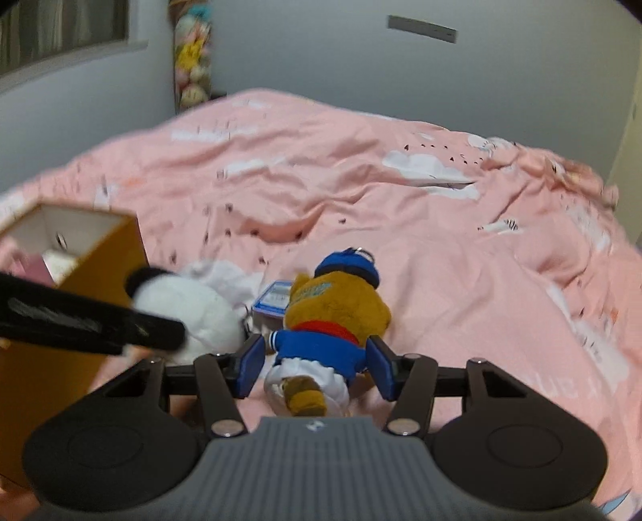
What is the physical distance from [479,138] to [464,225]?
25.18 inches

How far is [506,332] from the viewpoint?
0.16m

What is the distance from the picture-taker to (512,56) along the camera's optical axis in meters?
1.11

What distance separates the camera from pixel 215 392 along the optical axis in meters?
0.07

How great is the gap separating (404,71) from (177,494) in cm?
187.8

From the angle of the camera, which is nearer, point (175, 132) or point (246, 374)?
point (246, 374)

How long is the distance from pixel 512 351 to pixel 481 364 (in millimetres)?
85

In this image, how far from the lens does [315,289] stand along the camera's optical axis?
0.546ft

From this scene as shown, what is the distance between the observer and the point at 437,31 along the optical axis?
1200 mm

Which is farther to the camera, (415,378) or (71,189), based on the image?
(71,189)

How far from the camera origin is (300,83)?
5.218 feet

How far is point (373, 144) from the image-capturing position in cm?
56.0

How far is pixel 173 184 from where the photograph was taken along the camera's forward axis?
0.47m

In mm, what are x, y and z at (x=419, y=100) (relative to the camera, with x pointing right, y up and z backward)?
(602, 992, -1477)

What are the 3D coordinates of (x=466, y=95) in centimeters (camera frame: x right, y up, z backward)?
(86.9, 101.6, -136.5)

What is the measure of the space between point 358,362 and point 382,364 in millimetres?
28

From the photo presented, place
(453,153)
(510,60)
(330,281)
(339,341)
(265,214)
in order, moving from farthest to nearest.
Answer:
(510,60) > (453,153) > (265,214) > (330,281) > (339,341)

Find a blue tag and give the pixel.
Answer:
[273, 299]
